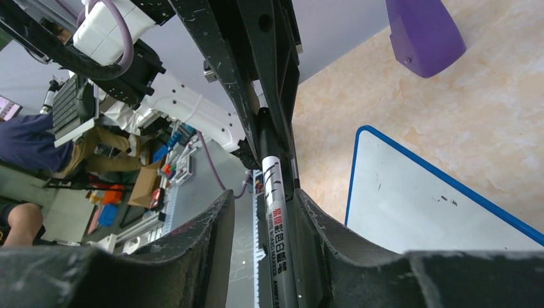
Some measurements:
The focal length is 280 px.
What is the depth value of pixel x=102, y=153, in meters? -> 3.22 meters
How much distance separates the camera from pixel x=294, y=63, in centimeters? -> 20 centimeters
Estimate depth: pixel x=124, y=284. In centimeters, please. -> 4 centimeters
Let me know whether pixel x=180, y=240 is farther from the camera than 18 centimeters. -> no
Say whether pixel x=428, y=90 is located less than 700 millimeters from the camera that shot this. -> yes
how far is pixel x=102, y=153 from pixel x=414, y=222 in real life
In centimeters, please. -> 362 centimeters
